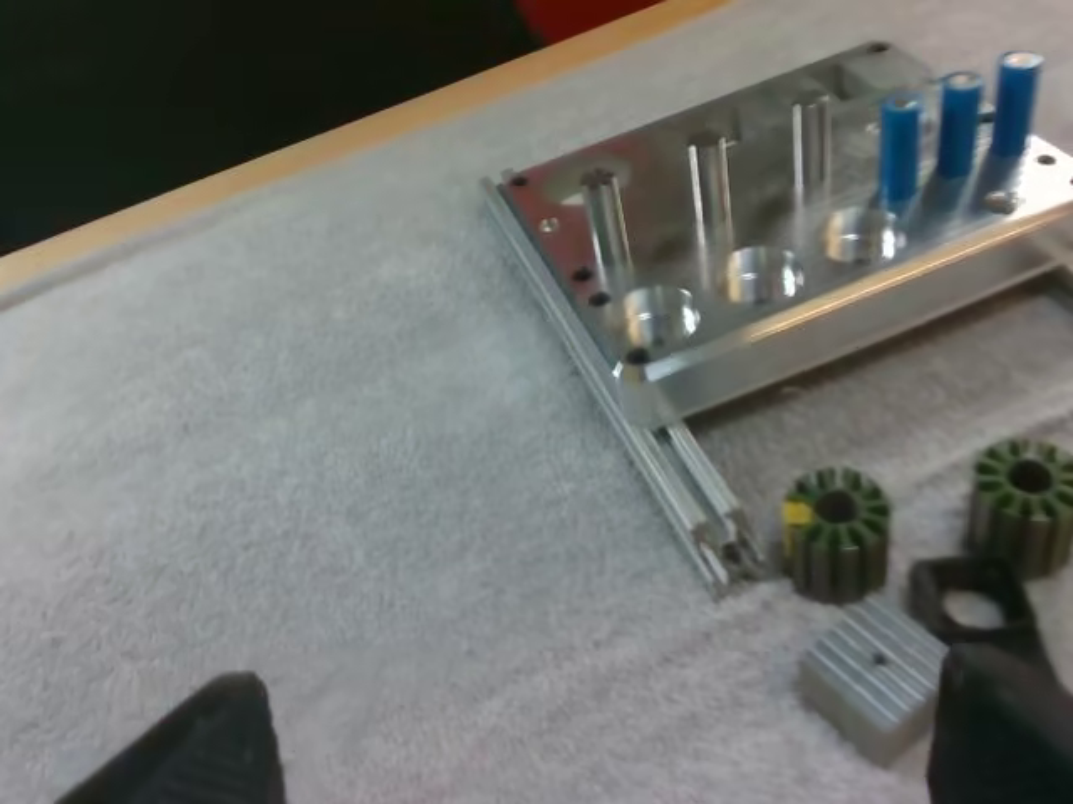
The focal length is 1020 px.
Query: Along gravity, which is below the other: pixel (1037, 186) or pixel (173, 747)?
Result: pixel (1037, 186)
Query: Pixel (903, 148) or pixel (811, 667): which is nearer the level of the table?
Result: pixel (811, 667)
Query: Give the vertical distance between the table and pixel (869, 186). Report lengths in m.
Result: 0.055
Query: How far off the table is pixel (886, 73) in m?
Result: 0.056
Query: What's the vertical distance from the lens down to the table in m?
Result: 0.350
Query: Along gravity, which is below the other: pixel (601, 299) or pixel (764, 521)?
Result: pixel (764, 521)
